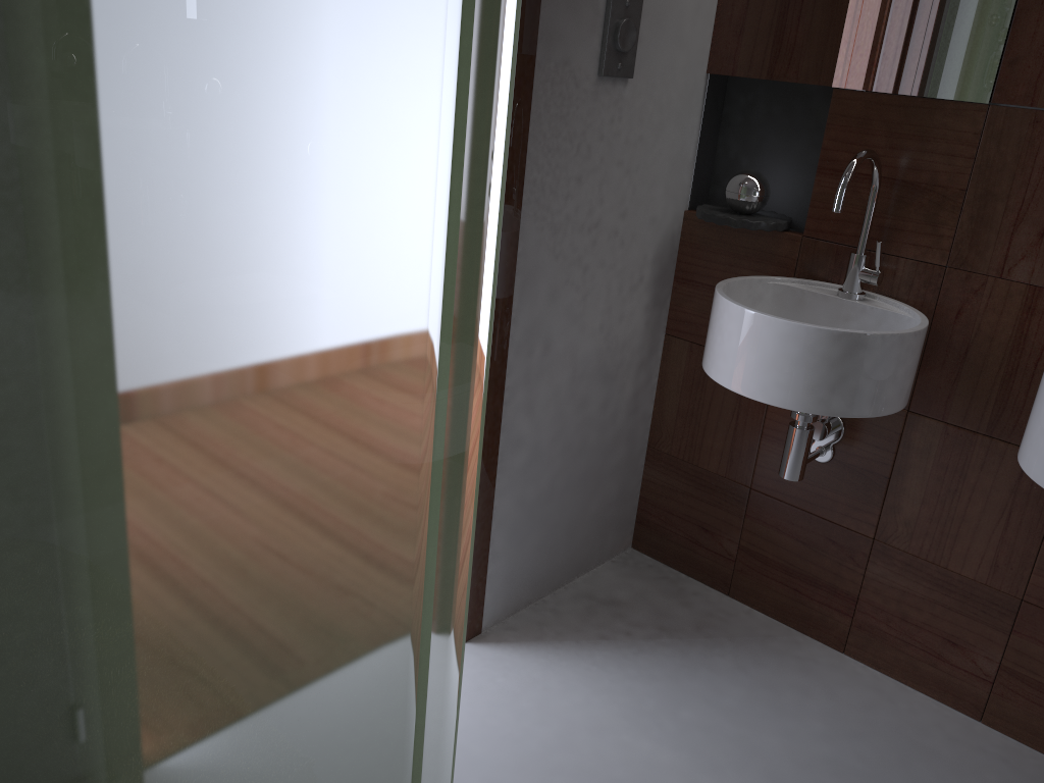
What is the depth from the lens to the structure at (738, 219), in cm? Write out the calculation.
Opposite edges: (696, 213), (790, 223)
True size parallel to the image plane: about 22.3 cm
Size in the image = sqrt((790 - 696)^2 + (223 - 213)^2) = 95 px
Focal length: about 900 px
Distance = focal length * true size / size in the image = 900 * 22.3 / 95 = 211.3 cm
